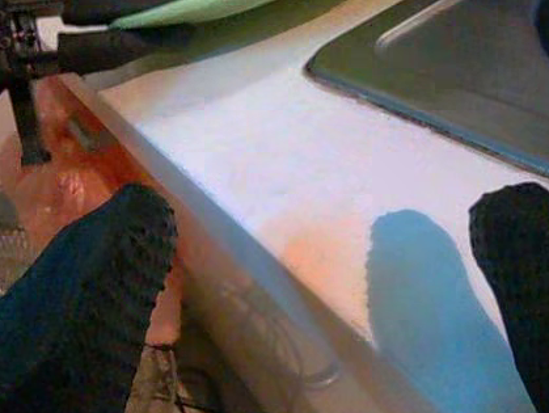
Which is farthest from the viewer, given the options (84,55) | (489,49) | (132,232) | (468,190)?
(84,55)

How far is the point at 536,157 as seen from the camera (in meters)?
0.141

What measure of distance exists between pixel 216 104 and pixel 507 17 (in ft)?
0.407

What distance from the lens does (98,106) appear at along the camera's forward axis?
0.268 metres

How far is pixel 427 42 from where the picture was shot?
0.202 meters

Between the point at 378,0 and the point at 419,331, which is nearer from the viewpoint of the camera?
the point at 419,331

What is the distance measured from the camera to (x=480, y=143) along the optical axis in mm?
152

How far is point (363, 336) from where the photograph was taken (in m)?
0.125

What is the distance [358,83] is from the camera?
192 mm

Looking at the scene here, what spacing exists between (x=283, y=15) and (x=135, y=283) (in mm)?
207

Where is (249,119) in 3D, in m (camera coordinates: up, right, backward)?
(0.034, -0.010, -0.206)

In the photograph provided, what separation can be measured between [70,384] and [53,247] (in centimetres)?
2.2

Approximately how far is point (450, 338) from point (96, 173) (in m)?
0.407

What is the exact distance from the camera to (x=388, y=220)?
0.480ft

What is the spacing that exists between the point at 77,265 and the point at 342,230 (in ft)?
0.294

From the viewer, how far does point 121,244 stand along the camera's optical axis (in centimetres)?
8.0

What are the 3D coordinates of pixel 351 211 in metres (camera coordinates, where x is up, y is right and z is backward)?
(-0.001, 0.022, -0.153)

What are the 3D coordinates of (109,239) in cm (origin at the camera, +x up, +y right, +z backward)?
(-0.5, -2.5, -7.9)

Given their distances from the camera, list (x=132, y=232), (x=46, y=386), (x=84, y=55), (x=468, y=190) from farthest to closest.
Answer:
(x=84, y=55) > (x=468, y=190) > (x=132, y=232) > (x=46, y=386)

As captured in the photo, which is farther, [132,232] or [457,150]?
[457,150]

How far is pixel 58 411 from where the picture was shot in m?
0.063

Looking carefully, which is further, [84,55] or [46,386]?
[84,55]
